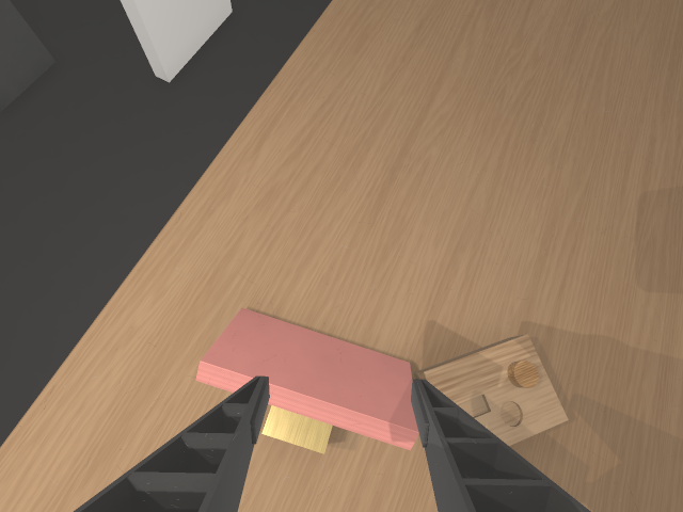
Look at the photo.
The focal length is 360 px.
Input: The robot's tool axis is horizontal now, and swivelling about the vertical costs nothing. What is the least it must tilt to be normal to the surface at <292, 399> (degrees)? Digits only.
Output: 50
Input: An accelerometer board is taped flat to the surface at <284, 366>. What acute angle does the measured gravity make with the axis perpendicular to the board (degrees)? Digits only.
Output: 50
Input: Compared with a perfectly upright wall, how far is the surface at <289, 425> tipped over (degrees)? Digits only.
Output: 90
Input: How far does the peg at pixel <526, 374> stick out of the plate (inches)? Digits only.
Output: 0.4
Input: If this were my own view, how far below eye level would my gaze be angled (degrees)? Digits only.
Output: 70
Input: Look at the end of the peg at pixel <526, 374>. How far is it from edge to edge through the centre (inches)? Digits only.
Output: 0.9
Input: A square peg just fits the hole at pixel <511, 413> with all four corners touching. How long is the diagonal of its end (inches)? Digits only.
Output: 0.8
